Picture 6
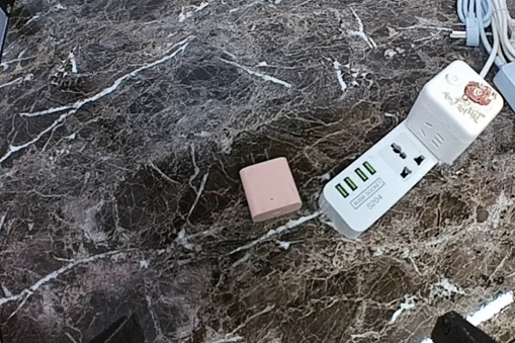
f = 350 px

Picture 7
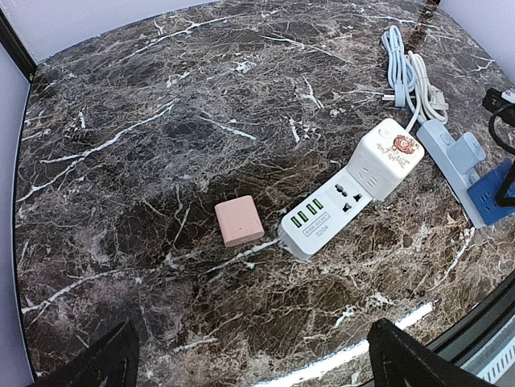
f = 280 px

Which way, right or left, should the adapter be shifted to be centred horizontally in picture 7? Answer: Left.
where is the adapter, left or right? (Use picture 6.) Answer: Right.
